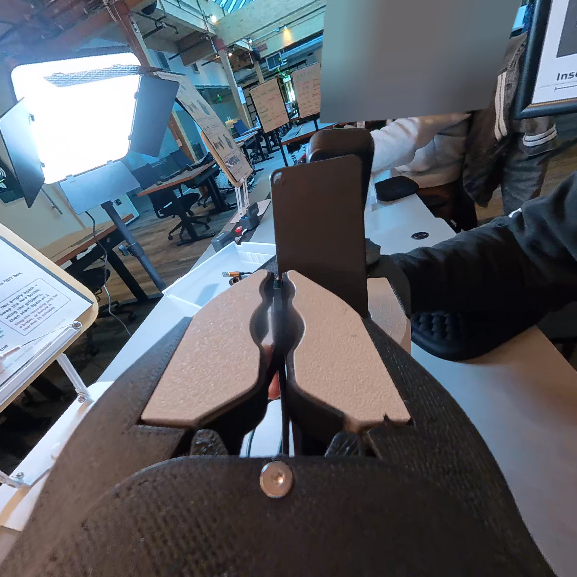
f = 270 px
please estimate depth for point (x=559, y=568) Around 20.2 cm.
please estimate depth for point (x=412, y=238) Around 62.7 cm.
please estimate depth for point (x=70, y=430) Around 44.6 cm.
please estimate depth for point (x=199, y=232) Around 378.8 cm.
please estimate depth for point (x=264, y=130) Around 228.2 cm.
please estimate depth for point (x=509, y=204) Around 97.6 cm.
